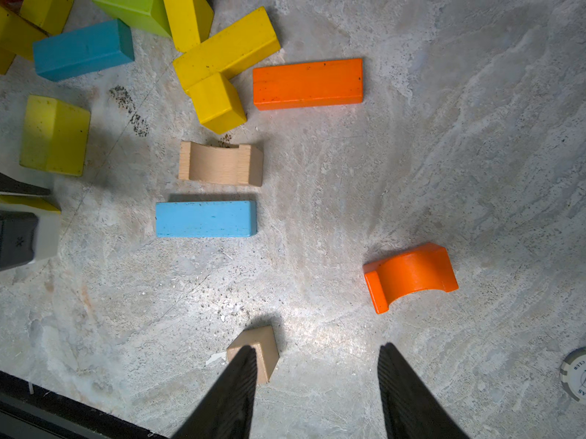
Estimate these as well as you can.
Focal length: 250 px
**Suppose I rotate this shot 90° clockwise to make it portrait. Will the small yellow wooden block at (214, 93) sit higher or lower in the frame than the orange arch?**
higher

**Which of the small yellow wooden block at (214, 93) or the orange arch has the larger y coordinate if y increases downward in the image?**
the orange arch

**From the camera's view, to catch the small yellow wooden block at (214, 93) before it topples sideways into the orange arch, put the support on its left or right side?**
right

